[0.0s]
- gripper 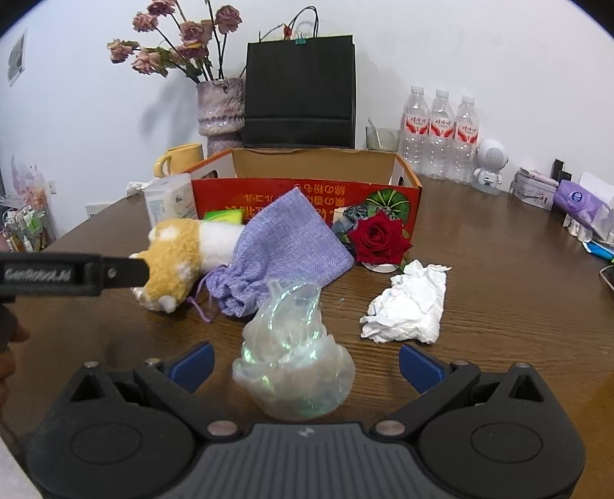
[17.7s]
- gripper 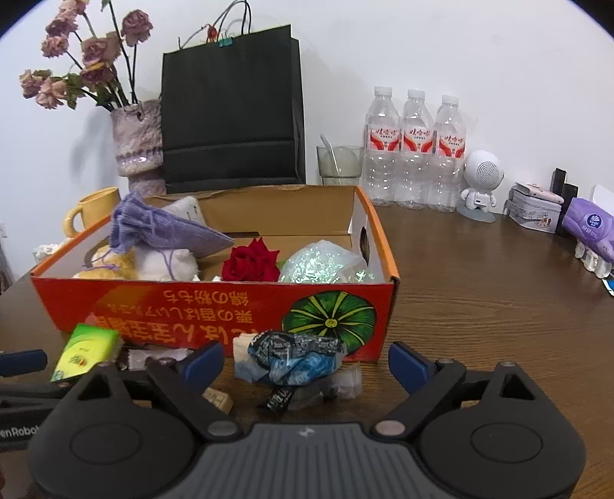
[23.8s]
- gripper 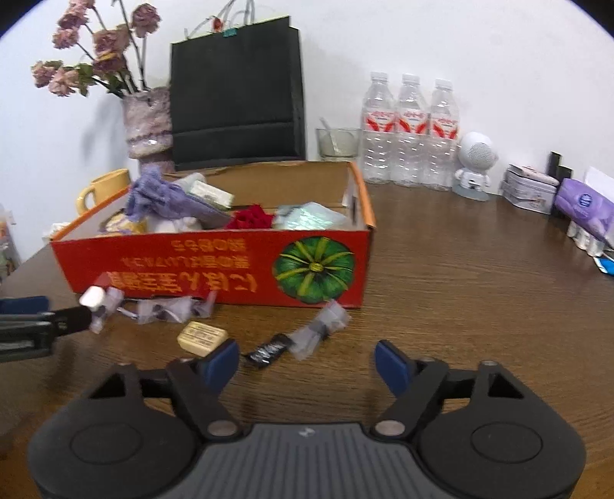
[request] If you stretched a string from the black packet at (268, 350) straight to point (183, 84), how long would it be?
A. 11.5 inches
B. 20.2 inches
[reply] B
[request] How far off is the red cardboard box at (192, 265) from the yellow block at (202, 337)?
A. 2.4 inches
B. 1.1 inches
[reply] A
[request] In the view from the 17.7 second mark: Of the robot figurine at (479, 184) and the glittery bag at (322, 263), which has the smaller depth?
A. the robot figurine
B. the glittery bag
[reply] B
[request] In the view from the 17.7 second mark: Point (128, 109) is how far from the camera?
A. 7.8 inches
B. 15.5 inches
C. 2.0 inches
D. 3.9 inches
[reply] B
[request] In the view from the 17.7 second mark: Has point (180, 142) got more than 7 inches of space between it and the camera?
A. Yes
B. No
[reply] A
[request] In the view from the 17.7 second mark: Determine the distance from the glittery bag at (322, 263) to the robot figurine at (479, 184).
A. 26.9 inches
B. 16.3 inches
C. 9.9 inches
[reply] B
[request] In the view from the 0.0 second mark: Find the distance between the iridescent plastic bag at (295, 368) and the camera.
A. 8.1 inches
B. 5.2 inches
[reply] B
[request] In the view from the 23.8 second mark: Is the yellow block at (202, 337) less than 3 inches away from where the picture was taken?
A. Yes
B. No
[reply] B
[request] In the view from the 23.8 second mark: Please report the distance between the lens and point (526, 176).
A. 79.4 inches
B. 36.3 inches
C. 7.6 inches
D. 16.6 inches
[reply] D
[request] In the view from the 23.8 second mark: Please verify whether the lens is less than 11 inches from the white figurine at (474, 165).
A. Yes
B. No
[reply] B
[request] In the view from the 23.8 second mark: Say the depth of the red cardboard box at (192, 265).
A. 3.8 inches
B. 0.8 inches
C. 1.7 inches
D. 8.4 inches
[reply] D
